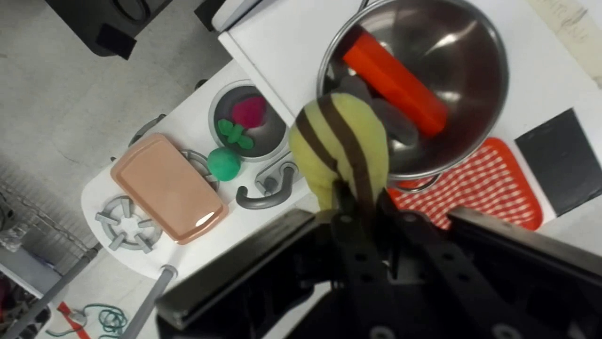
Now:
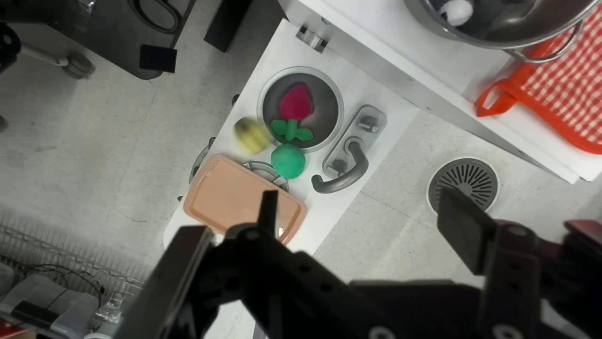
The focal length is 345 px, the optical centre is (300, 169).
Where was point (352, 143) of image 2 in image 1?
[288, 168]
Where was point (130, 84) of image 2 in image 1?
hidden
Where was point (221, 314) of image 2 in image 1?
[125, 274]
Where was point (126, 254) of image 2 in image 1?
[46, 188]
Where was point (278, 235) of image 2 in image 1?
[196, 225]
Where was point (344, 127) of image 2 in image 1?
[285, 151]
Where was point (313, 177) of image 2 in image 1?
[240, 187]
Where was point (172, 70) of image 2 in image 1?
[126, 57]
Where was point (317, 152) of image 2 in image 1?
[254, 164]
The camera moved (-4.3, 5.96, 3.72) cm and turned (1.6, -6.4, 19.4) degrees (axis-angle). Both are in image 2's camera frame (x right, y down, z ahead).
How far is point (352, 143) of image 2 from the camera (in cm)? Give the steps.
Match in image 1: (288, 168)
Lens distortion: small
Without the rotation = (288, 168) rotated by (-1.6, 6.4, -19.4) degrees = (328, 175)
Parallax in y = 175 − 143 = 32 px
Pixels from centre = 175 − 169 = 6 px
Depth = (focal length × move down − pixels from centre × move ahead) ÷ parallax = (345 × 5.96 − 6 × 3.72) ÷ 32 = (2056.2 − 22.32) ÷ 32 = 2033.88 ÷ 32 = 63.6 cm
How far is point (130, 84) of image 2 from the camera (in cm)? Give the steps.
Match in image 1: hidden, so can't triangulate
Estimated depth ≈ 107.6 cm
